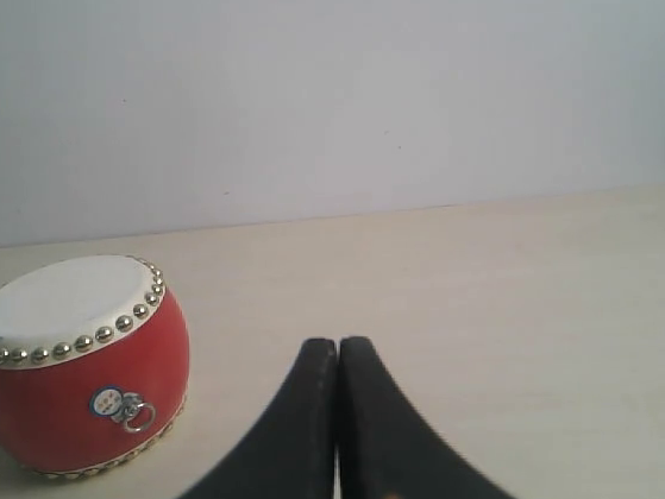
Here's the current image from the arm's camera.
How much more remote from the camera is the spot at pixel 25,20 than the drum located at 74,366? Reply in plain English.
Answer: From the viewpoint, the spot at pixel 25,20 is farther than the drum located at 74,366 by approximately 25.0 cm.
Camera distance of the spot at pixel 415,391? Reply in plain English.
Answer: The distance between the camera and the spot at pixel 415,391 comes out to 42.8 cm.
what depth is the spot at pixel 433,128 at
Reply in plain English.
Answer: The z-distance from the camera to the spot at pixel 433,128 is 66.3 cm.
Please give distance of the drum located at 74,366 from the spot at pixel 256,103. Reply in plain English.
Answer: The distance from the drum located at 74,366 to the spot at pixel 256,103 is 38.2 cm.
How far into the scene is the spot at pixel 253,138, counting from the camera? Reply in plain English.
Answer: From the viewpoint of this photo, the spot at pixel 253,138 is 66.2 cm away.
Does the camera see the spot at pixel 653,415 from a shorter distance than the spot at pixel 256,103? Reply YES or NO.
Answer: YES
